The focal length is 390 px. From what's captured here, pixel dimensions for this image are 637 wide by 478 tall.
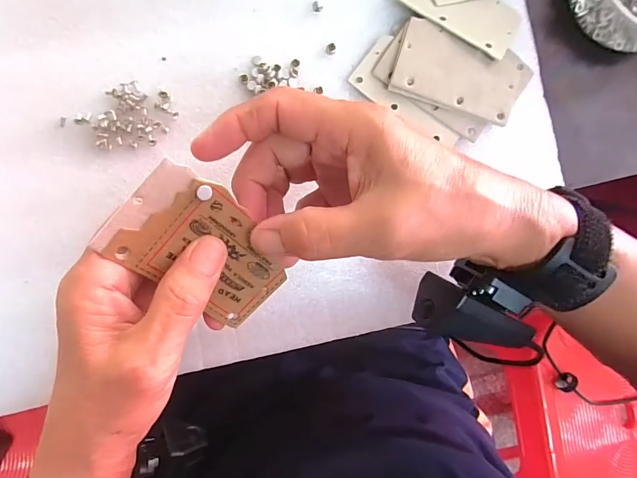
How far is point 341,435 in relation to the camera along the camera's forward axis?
29.8cm

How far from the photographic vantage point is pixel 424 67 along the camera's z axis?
0.273 m

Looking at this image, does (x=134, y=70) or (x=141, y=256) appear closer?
(x=141, y=256)

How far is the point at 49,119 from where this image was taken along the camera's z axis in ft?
0.814

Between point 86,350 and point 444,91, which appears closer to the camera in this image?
point 86,350

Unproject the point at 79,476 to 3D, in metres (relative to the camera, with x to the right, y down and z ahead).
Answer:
(-0.107, 0.106, 0.165)

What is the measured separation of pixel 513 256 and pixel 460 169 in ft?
0.163

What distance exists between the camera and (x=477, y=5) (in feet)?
0.957

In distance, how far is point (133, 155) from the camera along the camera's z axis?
256 mm

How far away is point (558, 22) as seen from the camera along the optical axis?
32.1 centimetres

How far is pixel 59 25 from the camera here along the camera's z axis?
256 mm

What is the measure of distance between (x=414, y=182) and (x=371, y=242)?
0.099ft

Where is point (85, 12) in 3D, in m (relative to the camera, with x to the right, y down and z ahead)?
(-0.155, -0.150, 0.259)

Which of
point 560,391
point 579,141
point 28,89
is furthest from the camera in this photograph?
point 560,391

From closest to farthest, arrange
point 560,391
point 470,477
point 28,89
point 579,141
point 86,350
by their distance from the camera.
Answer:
point 86,350 < point 28,89 < point 470,477 < point 579,141 < point 560,391

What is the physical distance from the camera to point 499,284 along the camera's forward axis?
0.213 meters

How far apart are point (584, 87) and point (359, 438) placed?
1.044 feet

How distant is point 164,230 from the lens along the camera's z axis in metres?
0.173

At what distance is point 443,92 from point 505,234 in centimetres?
13.7

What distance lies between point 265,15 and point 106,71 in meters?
0.113

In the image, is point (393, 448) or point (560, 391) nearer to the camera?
point (393, 448)

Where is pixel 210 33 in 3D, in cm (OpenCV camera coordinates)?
(-7.4, -13.9, 26.8)

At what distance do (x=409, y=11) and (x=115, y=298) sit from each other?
0.266 meters
